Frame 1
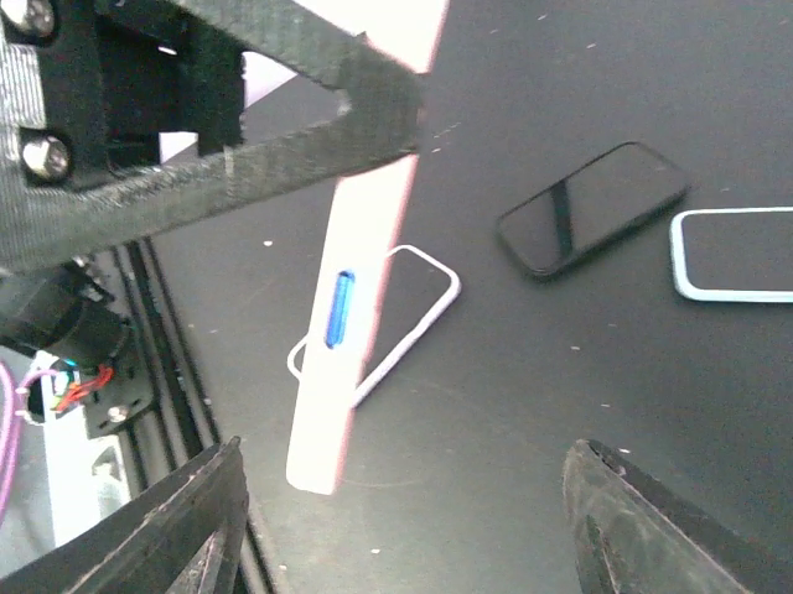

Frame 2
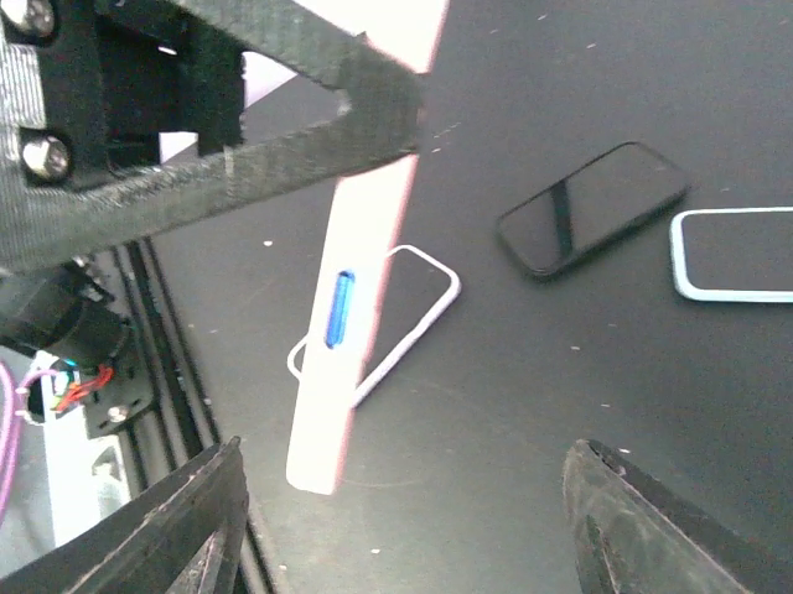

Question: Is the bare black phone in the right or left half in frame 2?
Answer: right

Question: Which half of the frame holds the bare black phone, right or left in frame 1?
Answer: right

